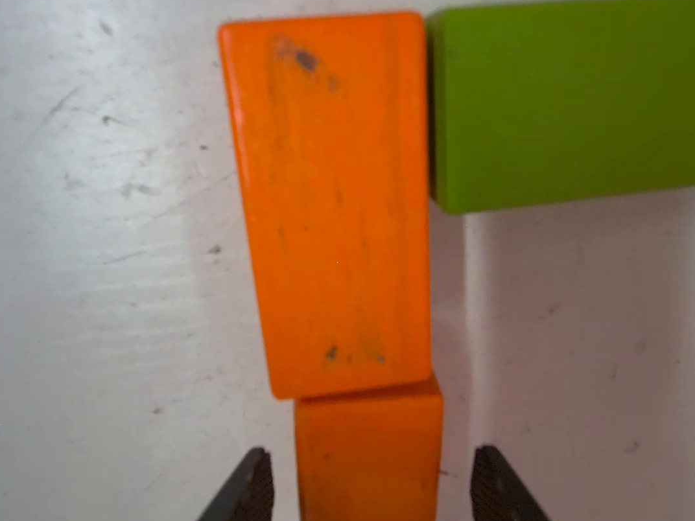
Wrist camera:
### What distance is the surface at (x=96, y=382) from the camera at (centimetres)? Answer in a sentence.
Seen from the camera, the surface at (x=96, y=382) lies at a depth of 11.4cm.

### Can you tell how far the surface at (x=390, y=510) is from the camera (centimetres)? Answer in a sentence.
The estimated depth of the surface at (x=390, y=510) from the camera is 9.4cm.

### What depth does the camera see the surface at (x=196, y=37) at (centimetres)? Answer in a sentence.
As far as I can tell, the surface at (x=196, y=37) is 8.6cm from the camera.

